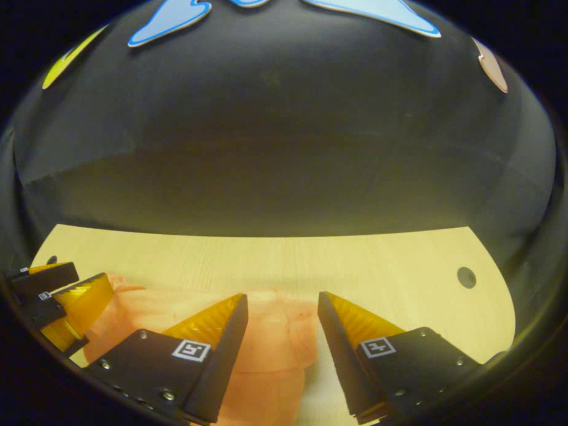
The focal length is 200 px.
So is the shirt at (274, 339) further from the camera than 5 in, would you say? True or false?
true
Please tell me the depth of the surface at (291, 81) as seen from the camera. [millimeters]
About 166 mm.
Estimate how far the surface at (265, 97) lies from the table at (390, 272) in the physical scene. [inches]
About 14.9 in.
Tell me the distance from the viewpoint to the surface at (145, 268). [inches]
It's about 11.4 in away.
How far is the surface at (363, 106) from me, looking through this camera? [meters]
It's roughly 0.187 m from the lens.
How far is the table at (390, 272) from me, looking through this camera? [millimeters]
It's roughly 321 mm from the lens.
